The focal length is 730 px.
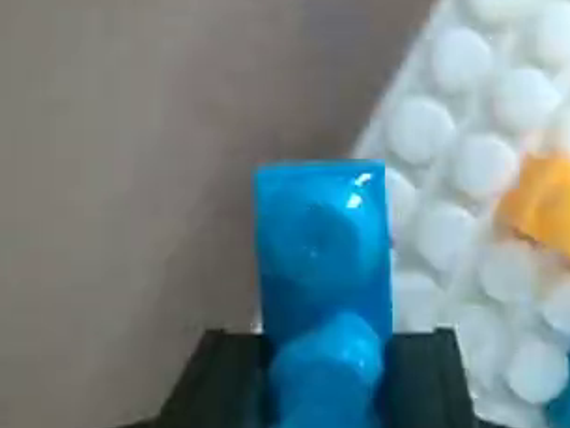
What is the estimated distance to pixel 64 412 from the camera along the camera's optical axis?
33.8 centimetres

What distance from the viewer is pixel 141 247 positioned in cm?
32.6

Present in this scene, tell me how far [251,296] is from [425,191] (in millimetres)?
92

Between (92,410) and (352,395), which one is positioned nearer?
(352,395)

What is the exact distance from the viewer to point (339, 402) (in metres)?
0.132

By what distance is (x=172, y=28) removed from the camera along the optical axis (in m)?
0.311

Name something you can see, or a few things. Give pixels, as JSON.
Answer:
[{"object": "blue block", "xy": [322, 339]}]

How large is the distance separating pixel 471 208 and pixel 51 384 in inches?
7.73

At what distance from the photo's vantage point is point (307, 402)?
13.3cm

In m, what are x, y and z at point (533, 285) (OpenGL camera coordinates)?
(0.104, -0.030, -0.296)

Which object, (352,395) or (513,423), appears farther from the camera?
(513,423)

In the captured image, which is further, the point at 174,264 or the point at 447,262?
the point at 174,264

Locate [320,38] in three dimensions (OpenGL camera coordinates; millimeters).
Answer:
(16, 77, -312)

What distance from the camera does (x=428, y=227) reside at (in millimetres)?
290

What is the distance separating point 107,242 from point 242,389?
21.2cm

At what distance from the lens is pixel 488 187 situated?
28.7 cm

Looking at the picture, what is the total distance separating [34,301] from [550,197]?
22.0 centimetres

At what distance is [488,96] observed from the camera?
11.22 inches
